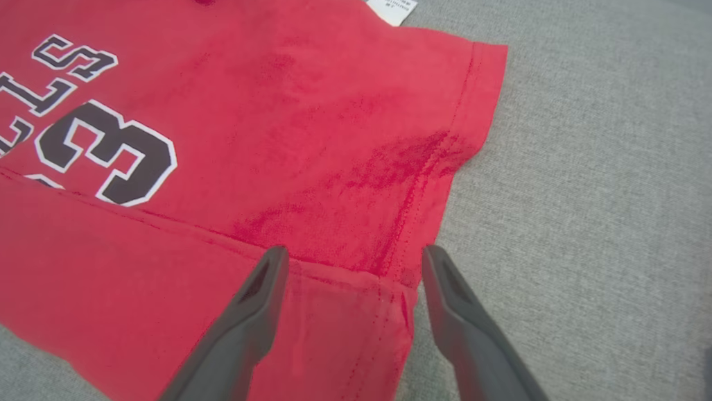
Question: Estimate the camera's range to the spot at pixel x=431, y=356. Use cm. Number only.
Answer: 13.7

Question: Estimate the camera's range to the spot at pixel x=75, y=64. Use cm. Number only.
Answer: 19.9

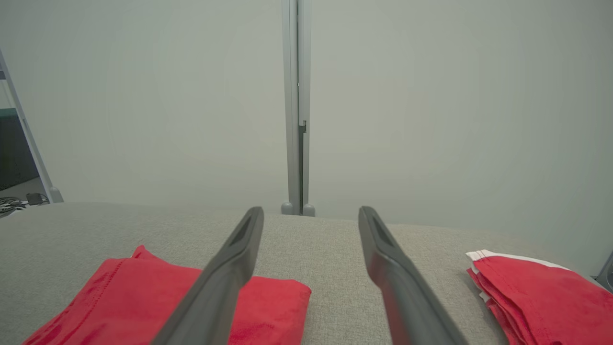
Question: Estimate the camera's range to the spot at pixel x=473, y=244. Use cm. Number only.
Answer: 36.6

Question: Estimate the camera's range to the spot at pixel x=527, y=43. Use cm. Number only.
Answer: 52.2

